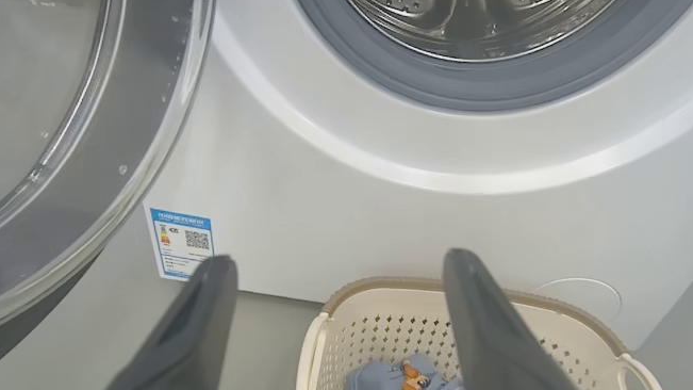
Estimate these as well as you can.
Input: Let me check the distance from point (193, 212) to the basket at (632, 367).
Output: 428mm
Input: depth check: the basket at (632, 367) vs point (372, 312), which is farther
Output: point (372, 312)
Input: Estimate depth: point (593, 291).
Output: 544mm
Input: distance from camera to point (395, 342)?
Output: 543mm
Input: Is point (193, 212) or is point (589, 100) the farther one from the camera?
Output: point (193, 212)
